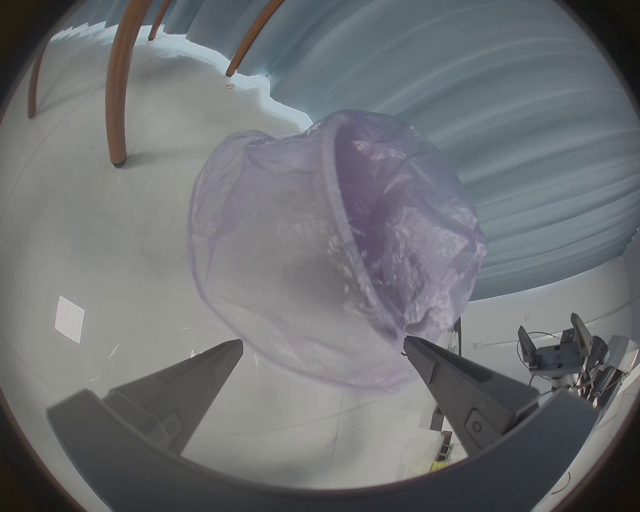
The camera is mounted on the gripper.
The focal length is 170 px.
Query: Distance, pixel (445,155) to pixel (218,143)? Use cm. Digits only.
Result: 71
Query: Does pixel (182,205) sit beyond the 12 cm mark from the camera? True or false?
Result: True.
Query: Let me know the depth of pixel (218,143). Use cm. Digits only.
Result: 28
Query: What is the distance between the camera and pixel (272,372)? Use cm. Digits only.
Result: 27
